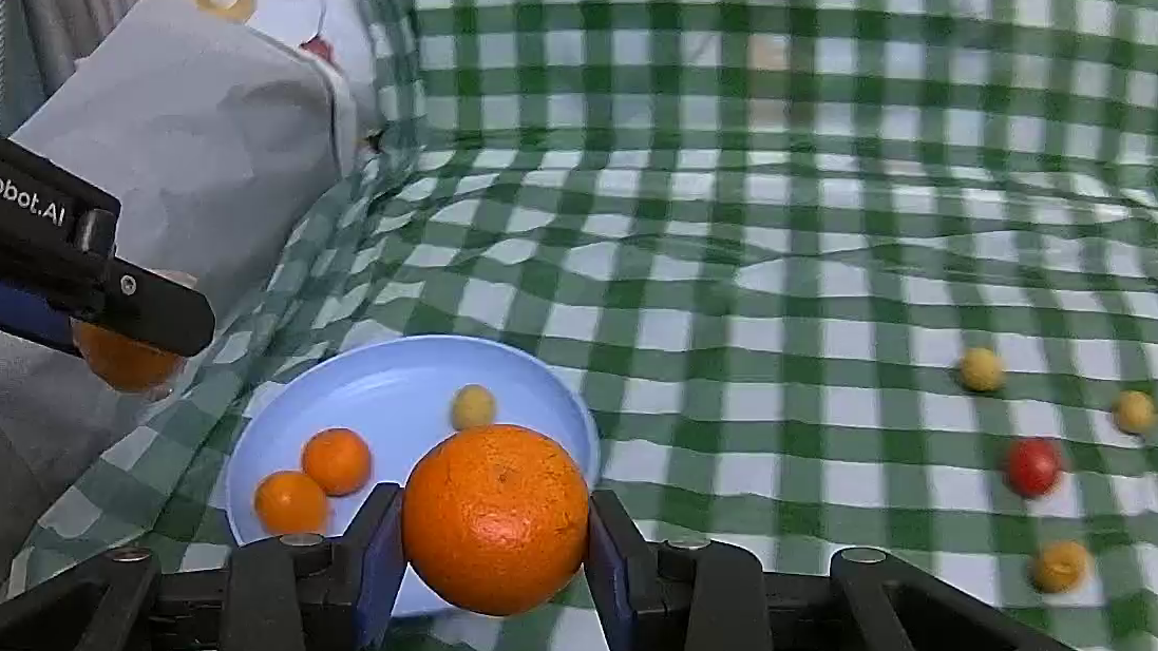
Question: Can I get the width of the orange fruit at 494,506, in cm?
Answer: Looks like 2.9 cm.

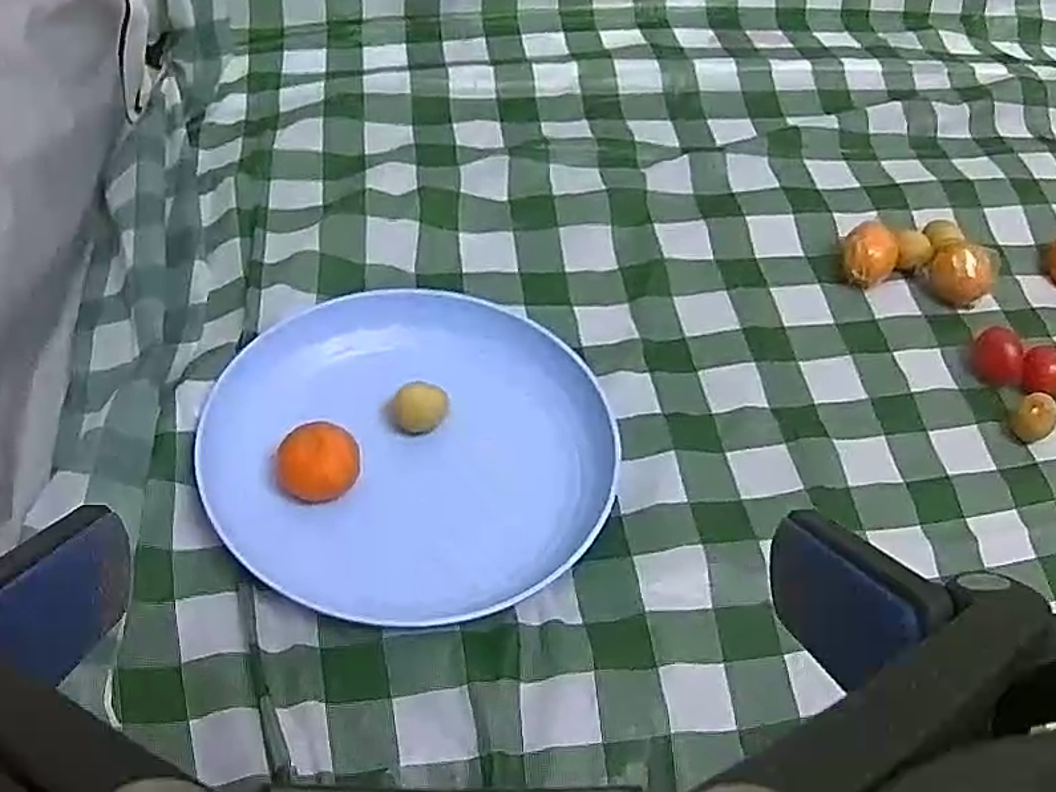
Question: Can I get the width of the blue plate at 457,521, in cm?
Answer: Looks like 19.3 cm.

